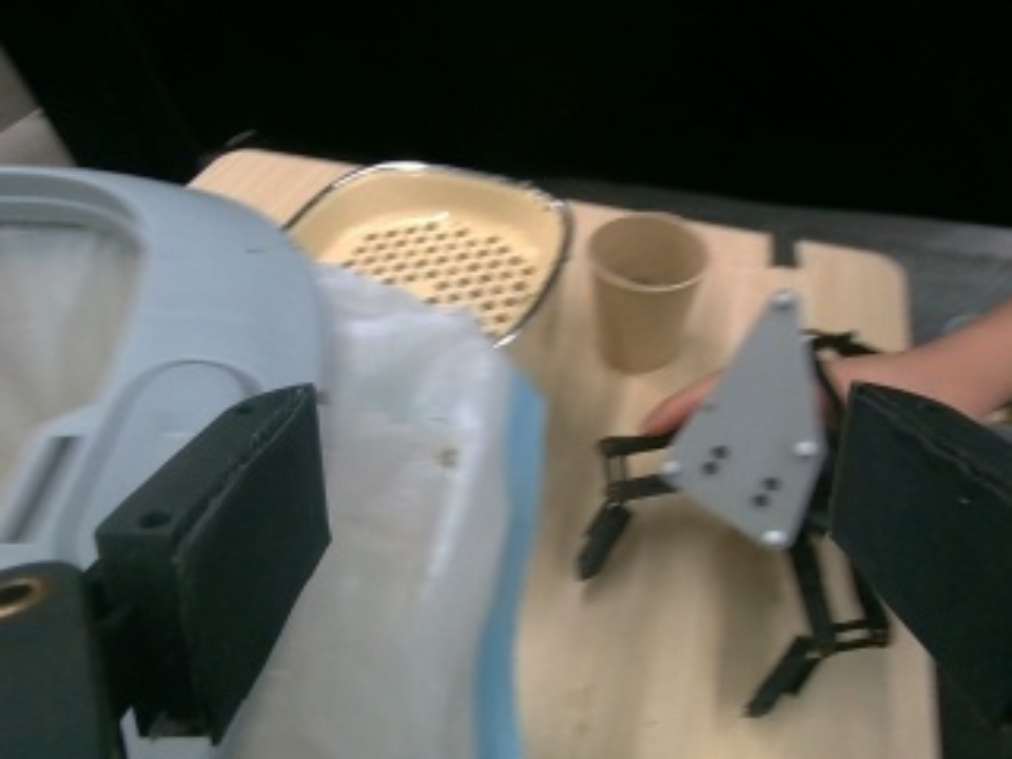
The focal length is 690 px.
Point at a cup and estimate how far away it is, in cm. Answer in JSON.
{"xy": [643, 248], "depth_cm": 44.1}
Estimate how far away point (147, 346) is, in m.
0.124
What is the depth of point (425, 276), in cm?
36.6
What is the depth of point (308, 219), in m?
0.368
